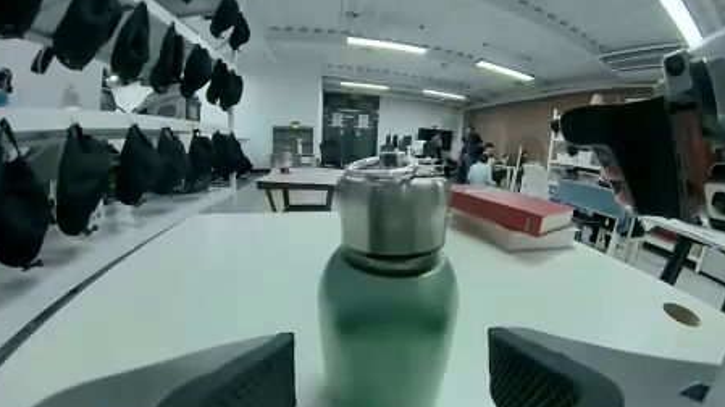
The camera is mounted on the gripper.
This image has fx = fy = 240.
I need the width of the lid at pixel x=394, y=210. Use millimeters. Around 42 millimeters
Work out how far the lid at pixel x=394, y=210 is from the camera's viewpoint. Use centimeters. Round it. Around 9 centimeters
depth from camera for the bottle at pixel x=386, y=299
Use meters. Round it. Around 0.09 meters
